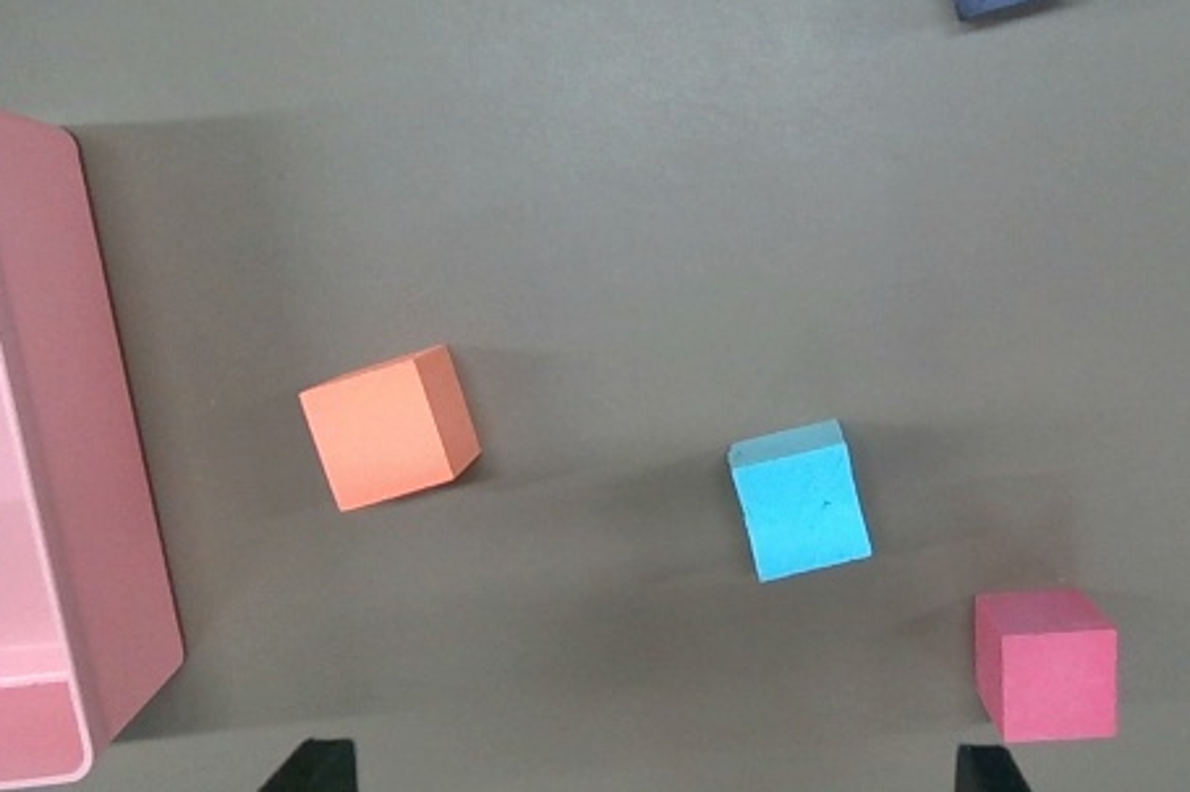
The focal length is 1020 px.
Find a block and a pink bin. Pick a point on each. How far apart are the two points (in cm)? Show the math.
Block: at (796, 479), depth: about 49.3 cm
Pink bin: at (27, 610), depth: about 56.4 cm
Gap across the image: about 43.4 cm
Depth gap = 56.4 - 49.3 = 7.1 cm
Straight-line distance = sqrt(gap across the image^2 + depth gap^2) = sqrt(43.4^2 + 7.1^2) = 44.0 cm
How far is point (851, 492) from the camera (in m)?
0.494
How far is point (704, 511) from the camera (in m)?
0.559
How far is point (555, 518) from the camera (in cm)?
55.9
